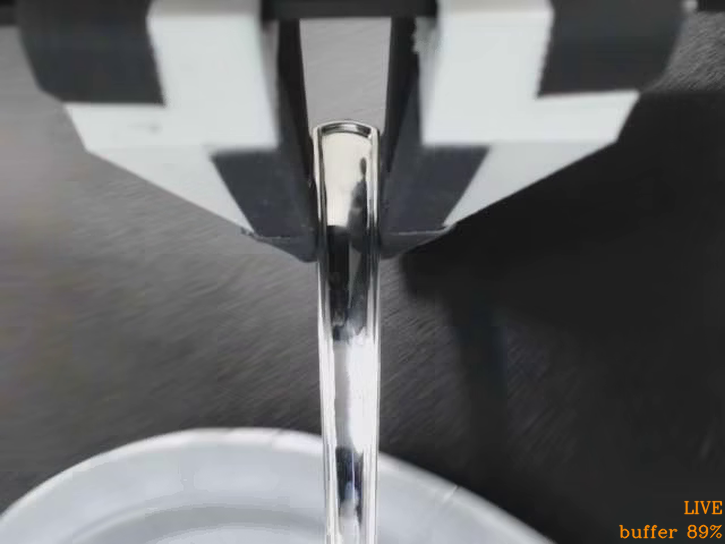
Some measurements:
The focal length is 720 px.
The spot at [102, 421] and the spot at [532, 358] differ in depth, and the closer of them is the spot at [532, 358].
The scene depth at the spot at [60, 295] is 22.3cm.
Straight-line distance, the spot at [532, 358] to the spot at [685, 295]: 3.5cm.
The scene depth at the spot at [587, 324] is 16.2cm.
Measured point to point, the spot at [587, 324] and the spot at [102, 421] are 13.7cm apart.
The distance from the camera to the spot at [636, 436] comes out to 15.6cm.
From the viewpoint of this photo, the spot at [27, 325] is 22.6cm away.
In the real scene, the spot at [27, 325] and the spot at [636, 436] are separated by 17.7cm, point to point.
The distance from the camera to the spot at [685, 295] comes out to 15.5cm.
